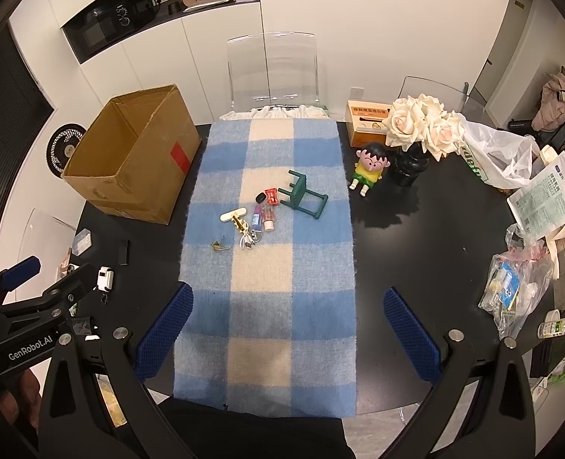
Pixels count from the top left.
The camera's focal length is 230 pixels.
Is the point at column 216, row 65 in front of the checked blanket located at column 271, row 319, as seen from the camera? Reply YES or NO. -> NO
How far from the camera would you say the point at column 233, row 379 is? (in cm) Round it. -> In camera coordinates, the point at column 233, row 379 has a depth of 38 cm.
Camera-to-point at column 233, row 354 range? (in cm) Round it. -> The distance between the lens and the point at column 233, row 354 is 41 cm.
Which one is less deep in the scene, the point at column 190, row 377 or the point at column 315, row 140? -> Looking at the point at column 190, row 377 and the point at column 315, row 140, what sits nearer the lens is the point at column 190, row 377.
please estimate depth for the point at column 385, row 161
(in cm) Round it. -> Measured from the camera, the point at column 385, row 161 is 47 cm away.
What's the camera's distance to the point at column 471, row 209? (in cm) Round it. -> The distance from the camera to the point at column 471, row 209 is 49 cm.
